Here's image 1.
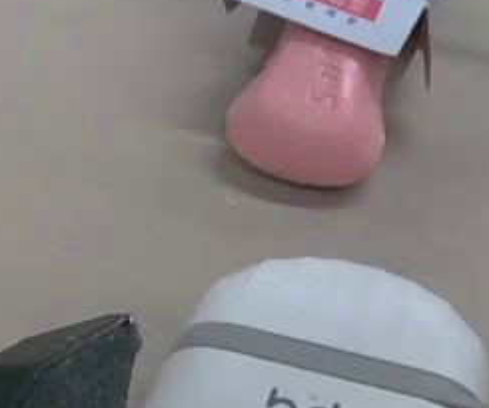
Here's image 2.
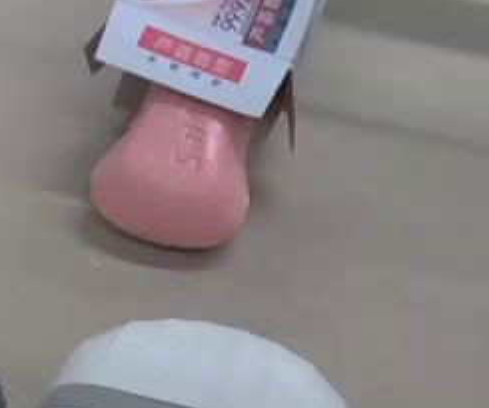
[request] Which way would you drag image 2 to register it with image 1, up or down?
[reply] Up.
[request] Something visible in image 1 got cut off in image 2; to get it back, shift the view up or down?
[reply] Down.
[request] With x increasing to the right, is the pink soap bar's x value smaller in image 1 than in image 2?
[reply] No.
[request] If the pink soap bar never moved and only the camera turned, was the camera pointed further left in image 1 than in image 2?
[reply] Yes.
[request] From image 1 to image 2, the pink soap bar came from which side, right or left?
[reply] Right.
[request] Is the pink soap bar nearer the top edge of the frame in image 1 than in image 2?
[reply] Yes.
